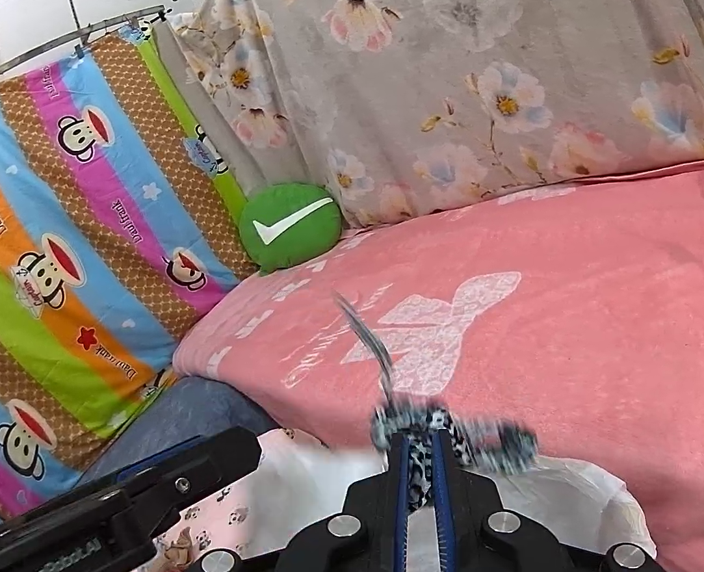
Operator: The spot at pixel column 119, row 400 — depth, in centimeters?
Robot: 101.4 centimeters.
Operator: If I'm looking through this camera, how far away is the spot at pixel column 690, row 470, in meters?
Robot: 0.202 meters.
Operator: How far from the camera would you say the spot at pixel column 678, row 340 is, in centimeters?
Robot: 30.4 centimeters.
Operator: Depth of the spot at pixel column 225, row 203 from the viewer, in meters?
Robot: 1.330 meters.
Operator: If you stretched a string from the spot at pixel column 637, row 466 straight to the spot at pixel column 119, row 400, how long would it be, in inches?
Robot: 47.9 inches.
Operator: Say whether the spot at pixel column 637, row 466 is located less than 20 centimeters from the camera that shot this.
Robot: No.
